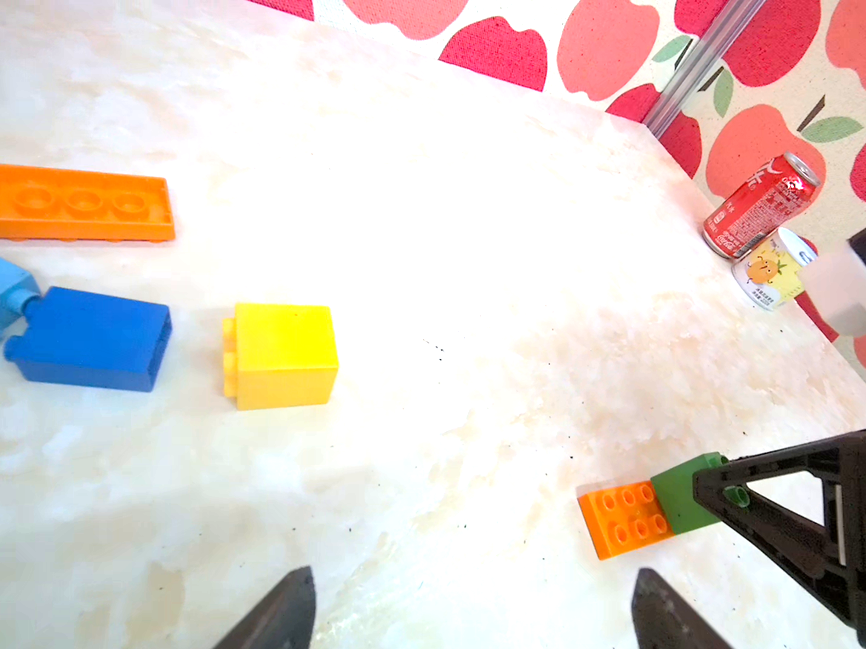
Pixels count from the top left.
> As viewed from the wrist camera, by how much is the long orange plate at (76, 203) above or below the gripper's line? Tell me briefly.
I'd say 6.2 cm up.
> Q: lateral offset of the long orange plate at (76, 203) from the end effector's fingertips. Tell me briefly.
It's 18.3 cm left.
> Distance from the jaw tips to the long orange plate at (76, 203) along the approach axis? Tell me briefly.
Roughly 13.4 cm ahead of the tips.
